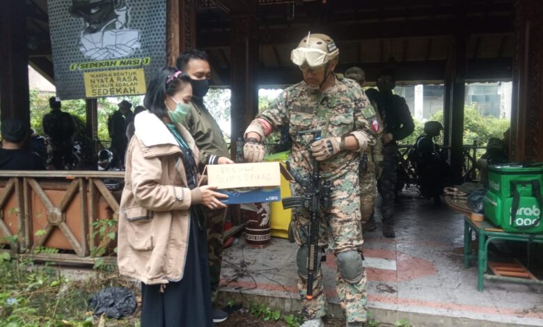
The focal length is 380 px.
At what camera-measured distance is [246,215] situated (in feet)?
15.7

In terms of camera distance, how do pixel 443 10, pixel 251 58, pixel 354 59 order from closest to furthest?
1. pixel 251 58
2. pixel 443 10
3. pixel 354 59

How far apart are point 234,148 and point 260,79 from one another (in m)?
3.79

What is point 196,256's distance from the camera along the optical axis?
2141mm

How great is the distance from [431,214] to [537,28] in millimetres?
3245

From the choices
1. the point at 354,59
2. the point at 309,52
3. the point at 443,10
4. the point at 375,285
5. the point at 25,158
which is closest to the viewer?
the point at 309,52

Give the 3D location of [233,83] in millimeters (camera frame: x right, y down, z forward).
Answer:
(-515, -1082, 5211)

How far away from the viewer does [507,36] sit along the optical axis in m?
7.24

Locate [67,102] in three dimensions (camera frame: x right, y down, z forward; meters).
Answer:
(-9.04, -2.71, 17.05)

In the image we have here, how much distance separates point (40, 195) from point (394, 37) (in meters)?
5.78

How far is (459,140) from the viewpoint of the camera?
747 centimetres

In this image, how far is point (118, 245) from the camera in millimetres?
2096

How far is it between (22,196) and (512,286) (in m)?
4.62

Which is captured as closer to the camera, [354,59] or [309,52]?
[309,52]

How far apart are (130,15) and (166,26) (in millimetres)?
370

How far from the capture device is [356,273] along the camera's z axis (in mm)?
2549

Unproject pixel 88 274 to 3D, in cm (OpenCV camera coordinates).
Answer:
(-173, 105, 363)

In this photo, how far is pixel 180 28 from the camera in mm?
3283

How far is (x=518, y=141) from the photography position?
12.1 ft

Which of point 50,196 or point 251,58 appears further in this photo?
point 251,58

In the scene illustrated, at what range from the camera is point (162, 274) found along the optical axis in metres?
1.96

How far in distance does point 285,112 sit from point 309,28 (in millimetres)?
4414

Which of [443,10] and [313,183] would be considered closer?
[313,183]
